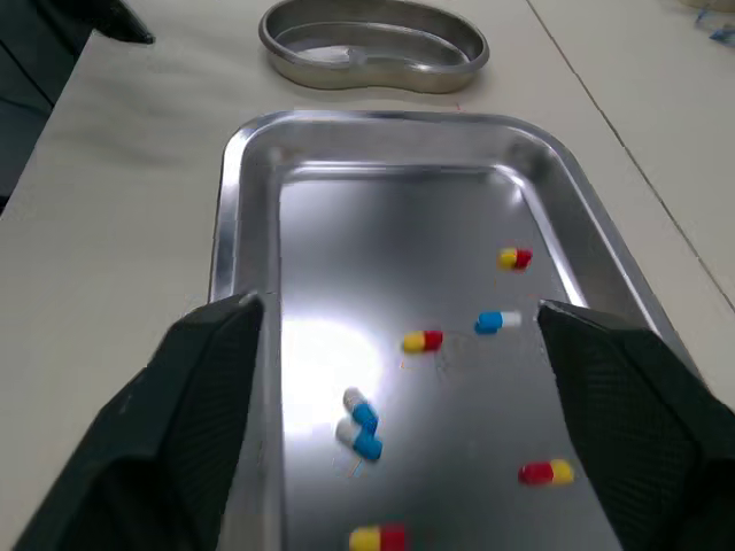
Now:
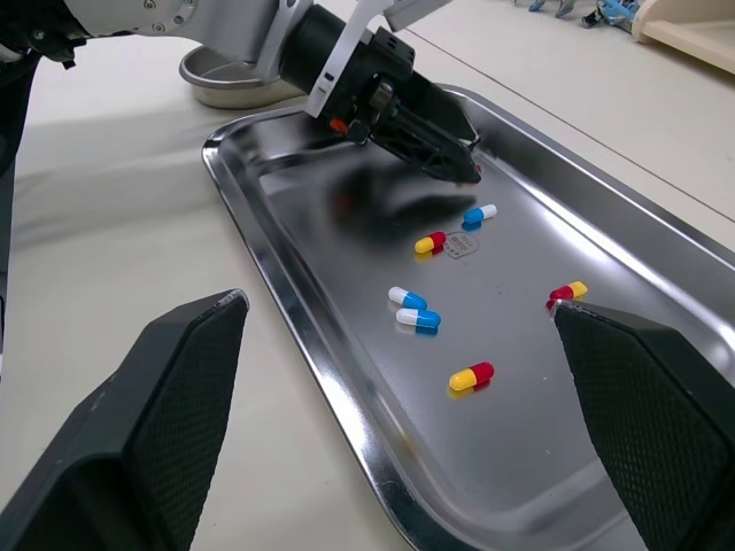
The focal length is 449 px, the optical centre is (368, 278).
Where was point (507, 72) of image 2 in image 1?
[637, 128]
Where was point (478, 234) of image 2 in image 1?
[483, 347]
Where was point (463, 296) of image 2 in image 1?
[426, 421]
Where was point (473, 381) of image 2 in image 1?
[372, 546]
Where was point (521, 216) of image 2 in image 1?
hidden
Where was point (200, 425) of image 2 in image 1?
on the gripper
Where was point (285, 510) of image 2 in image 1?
out of view
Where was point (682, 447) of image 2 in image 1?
on the gripper
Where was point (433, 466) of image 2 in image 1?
out of view
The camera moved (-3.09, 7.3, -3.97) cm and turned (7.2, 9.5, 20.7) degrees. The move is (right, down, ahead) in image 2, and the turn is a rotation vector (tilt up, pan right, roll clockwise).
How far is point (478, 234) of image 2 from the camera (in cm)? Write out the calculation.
In image 1: (483, 347)
Lens distortion: small
Corrected for the turn = (483, 347) rotated by (-7.2, -9.5, -20.7) degrees = (436, 370)
Shift in y = 370 - 234 = 136 px
Pixels from centre = 370 - 278 = 92 px
Depth = (focal length * move down - pixels from centre * move ahead) / shift = (449 * 7.3 - 92 * (-3.97)) / 136 = (3277.7 - (-365.24)) / 136 = 3642.94 / 136 = 26.8 cm
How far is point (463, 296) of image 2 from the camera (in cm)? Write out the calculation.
In image 1: (426, 421)
Lens distortion: small
Corrected for the turn = (426, 421) rotated by (-7.2, -9.5, -20.7) degrees = (412, 464)
Shift in y = 464 - 296 = 168 px
Pixels from centre = 464 - 278 = 186 px
Depth = (focal length * move down - pixels from centre * move ahead) / shift = (449 * 7.3 - 186 * (-3.97)) / 168 = (3277.7 - (-738.42)) / 168 = 4016.12 / 168 = 23.9 cm
